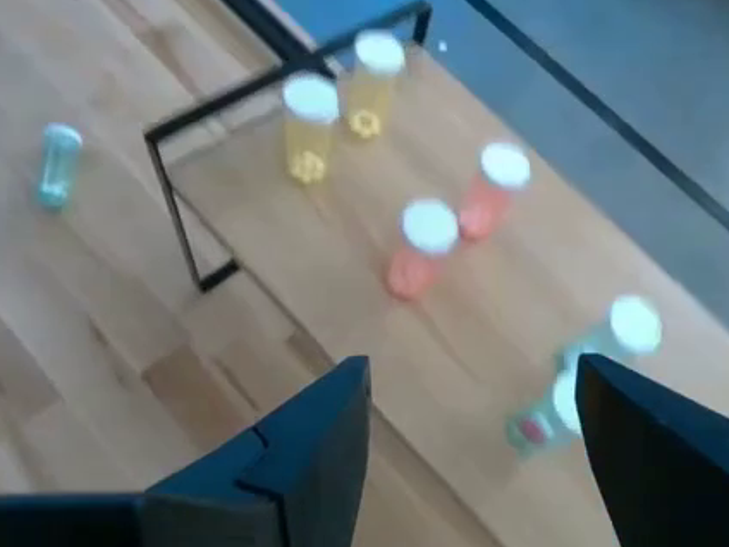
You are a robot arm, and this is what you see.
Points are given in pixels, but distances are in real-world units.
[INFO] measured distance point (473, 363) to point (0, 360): 0.33 m.
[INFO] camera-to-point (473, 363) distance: 0.29 m.
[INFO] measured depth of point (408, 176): 0.35 m.
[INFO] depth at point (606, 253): 0.34 m.
